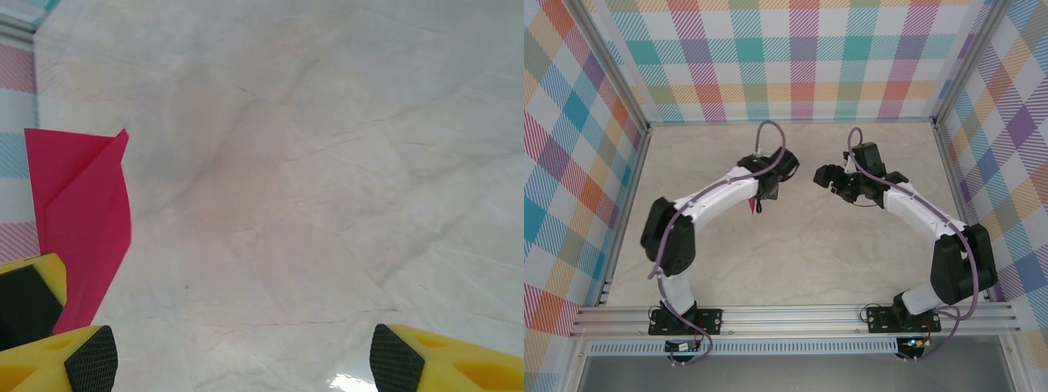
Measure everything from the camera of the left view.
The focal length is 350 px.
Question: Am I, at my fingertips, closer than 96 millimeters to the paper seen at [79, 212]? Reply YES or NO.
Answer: NO

